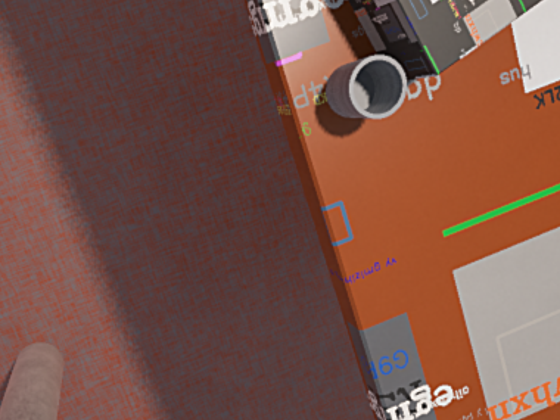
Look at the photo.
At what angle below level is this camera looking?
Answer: 72 deg
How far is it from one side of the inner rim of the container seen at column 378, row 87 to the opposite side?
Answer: 1 inch
